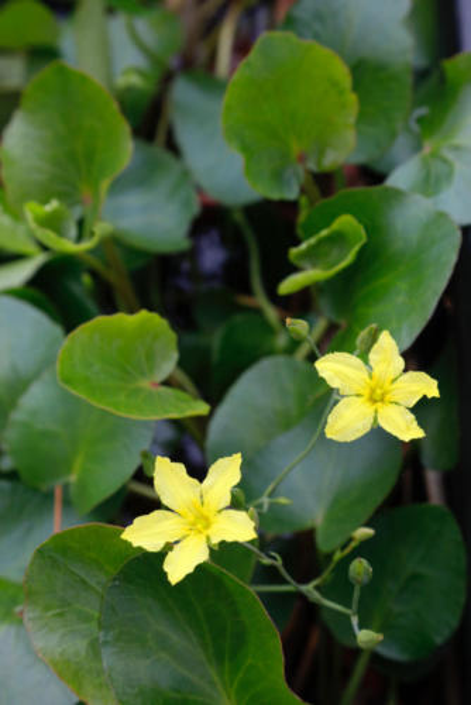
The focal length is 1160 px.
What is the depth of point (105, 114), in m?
0.39
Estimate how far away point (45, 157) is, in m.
0.40
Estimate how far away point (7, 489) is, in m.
0.37
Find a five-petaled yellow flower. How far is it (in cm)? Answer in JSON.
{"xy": [192, 515], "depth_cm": 29.0}
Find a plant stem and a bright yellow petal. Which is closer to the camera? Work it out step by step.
Plant stem: pixel (257, 272), depth ≈ 44.2 cm
Bright yellow petal: pixel (155, 530), depth ≈ 28.5 cm
Depths: 28.5 < 44.2
Closer to the camera: bright yellow petal
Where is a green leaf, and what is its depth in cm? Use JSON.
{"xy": [286, 432], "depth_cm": 35.1}
